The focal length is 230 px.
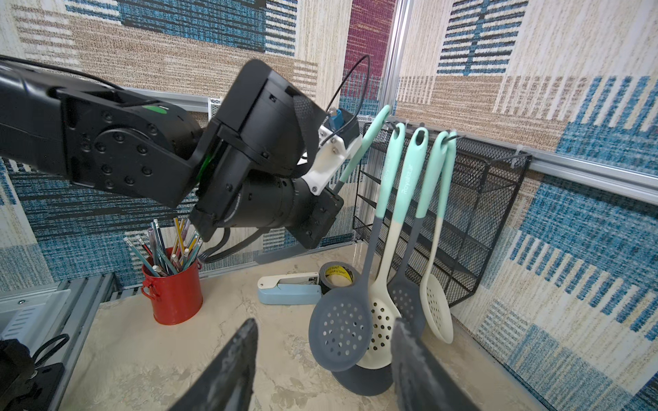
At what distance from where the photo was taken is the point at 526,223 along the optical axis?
1.445 ft

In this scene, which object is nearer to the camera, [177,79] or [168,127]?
[168,127]

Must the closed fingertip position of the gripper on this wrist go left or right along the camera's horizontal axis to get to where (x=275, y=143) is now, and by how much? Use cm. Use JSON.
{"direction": "left", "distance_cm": 3.7}

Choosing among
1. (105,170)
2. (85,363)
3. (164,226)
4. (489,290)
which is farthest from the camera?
(164,226)

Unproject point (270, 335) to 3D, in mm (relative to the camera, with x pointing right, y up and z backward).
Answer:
(-112, -252, -472)

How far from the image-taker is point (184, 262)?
1.463ft

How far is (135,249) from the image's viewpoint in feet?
1.43

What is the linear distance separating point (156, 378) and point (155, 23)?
1.928 ft

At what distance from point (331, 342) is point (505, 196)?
0.41 m

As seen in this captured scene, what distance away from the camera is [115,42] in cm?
41.6

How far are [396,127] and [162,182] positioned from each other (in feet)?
0.79

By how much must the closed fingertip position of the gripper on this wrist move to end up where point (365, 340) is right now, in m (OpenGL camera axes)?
(0.053, -0.122, -0.217)

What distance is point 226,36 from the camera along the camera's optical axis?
48.4cm

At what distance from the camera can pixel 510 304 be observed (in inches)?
18.68

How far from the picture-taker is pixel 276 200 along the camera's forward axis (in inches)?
8.19

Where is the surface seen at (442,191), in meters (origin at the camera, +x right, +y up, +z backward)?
(0.156, 0.015, -0.307)

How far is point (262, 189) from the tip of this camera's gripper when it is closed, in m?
0.13

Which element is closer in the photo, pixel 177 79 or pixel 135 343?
pixel 135 343

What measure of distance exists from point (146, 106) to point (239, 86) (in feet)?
0.23

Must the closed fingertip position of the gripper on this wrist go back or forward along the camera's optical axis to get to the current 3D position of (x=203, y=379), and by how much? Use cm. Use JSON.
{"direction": "back", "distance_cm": 3.1}

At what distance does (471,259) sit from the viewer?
0.52 metres

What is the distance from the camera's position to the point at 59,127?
13.8cm

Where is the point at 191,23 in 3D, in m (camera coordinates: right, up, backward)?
(-0.263, 0.329, -0.451)

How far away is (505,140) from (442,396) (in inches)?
20.92

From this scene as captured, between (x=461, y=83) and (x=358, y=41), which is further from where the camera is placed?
(x=358, y=41)

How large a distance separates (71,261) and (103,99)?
0.60 m

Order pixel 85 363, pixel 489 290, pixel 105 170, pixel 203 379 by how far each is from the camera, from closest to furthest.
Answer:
1. pixel 203 379
2. pixel 105 170
3. pixel 85 363
4. pixel 489 290
